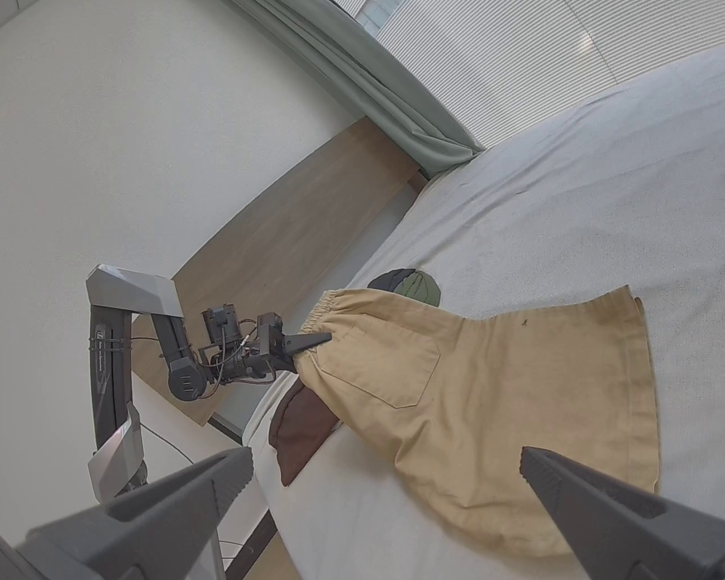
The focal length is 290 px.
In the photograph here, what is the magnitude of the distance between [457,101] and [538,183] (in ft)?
2.946

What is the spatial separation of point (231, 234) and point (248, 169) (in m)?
0.309

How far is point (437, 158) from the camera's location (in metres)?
1.258

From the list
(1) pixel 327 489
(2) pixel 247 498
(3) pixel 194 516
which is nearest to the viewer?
(3) pixel 194 516

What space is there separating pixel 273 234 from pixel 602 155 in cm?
103.2

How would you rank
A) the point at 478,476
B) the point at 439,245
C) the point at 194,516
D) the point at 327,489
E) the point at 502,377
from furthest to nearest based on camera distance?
the point at 439,245 → the point at 327,489 → the point at 502,377 → the point at 478,476 → the point at 194,516

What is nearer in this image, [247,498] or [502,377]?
[502,377]

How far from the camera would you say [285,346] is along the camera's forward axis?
41.1cm

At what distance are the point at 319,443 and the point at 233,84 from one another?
1.467m

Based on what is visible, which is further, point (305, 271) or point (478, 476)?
point (305, 271)

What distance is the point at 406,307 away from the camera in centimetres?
42.2

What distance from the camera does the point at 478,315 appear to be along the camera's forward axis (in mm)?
424

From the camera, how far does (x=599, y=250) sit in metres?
0.313

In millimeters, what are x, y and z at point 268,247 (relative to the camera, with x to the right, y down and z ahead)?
(-348, -159, 1055)

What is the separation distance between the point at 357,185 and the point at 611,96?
103.9 cm

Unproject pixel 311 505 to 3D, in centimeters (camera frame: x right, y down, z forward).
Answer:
(-8.4, 33.1, 37.9)

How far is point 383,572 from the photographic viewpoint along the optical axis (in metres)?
0.220

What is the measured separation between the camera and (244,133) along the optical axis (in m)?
1.121

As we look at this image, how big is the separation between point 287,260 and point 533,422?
980mm

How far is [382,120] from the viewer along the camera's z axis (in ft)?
4.067

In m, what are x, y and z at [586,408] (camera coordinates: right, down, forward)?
(0.202, 0.106, 0.205)

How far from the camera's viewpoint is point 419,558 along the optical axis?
0.210 m

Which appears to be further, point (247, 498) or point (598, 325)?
point (247, 498)
